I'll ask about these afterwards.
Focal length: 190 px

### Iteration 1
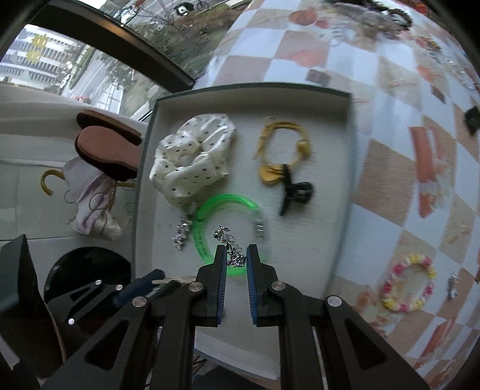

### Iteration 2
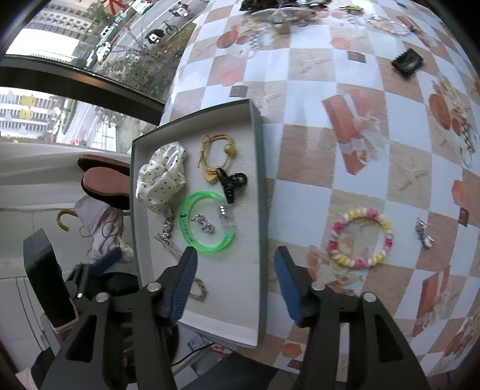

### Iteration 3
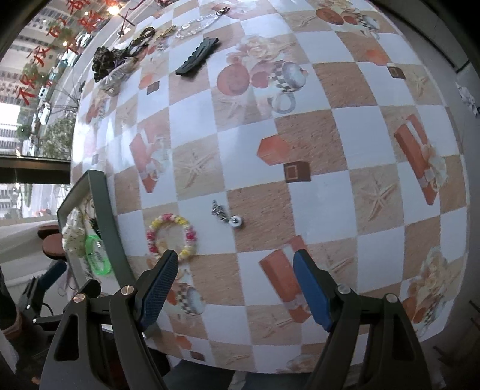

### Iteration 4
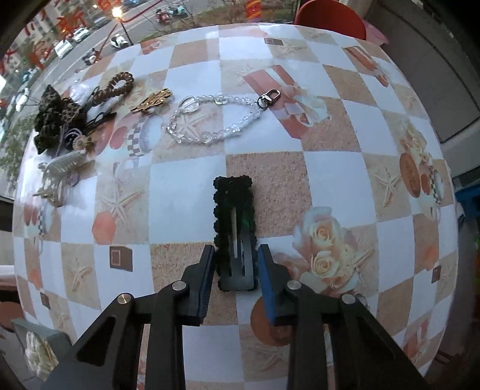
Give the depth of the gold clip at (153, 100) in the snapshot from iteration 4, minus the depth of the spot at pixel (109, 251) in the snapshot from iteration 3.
-6.9 cm.

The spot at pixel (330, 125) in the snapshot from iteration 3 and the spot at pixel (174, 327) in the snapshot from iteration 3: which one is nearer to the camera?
The spot at pixel (330, 125) in the snapshot from iteration 3.

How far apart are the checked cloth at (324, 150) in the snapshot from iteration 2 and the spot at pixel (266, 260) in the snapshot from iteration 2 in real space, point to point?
13.5 cm.

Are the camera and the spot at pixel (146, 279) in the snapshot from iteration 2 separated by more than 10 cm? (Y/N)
Y.

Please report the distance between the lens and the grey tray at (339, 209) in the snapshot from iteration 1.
14.3 cm.

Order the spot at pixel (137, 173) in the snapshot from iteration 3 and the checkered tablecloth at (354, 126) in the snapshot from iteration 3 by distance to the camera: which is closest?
The checkered tablecloth at (354, 126) in the snapshot from iteration 3.

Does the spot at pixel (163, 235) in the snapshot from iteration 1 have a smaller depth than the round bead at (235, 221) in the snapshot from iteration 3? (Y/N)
N.

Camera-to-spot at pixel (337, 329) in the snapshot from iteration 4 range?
5.5 cm.

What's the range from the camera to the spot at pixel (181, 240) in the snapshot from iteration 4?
13.1 cm.

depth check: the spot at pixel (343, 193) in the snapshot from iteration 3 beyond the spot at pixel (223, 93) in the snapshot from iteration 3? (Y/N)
N.

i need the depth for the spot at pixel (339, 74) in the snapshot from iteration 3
14.7 cm.

